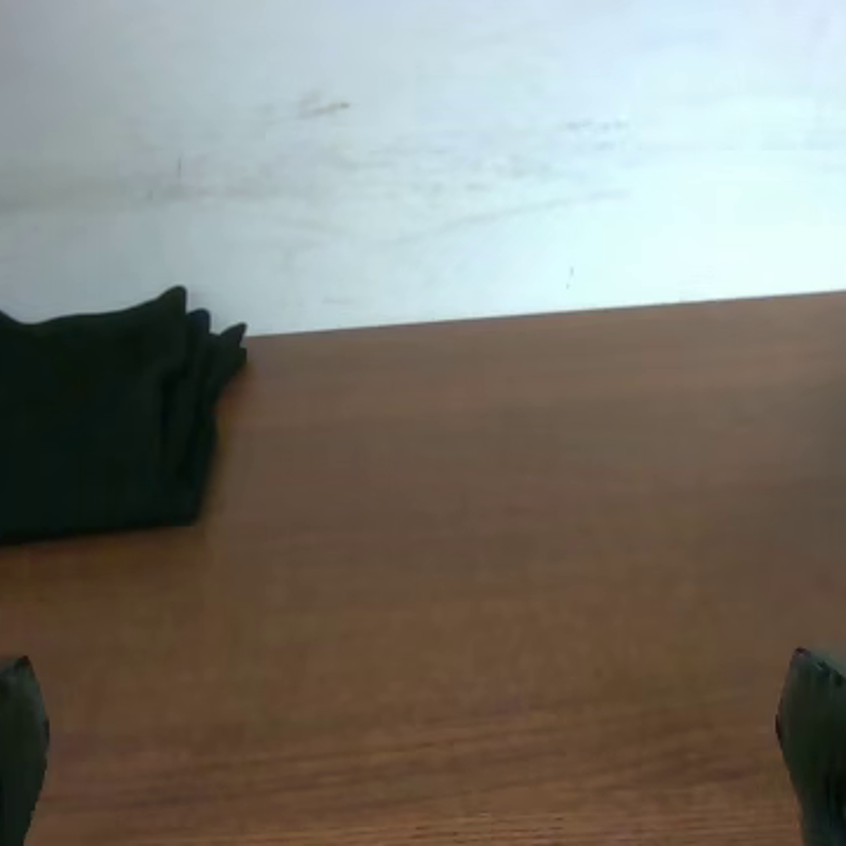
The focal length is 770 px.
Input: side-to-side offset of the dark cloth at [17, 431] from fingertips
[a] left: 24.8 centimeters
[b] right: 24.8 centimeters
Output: a
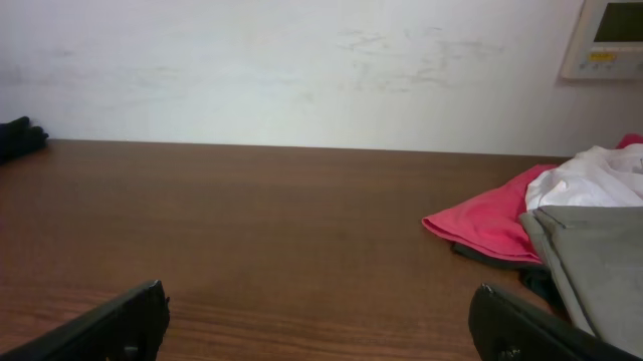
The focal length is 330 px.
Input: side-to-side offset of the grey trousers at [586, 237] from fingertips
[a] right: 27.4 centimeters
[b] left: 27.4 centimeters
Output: a
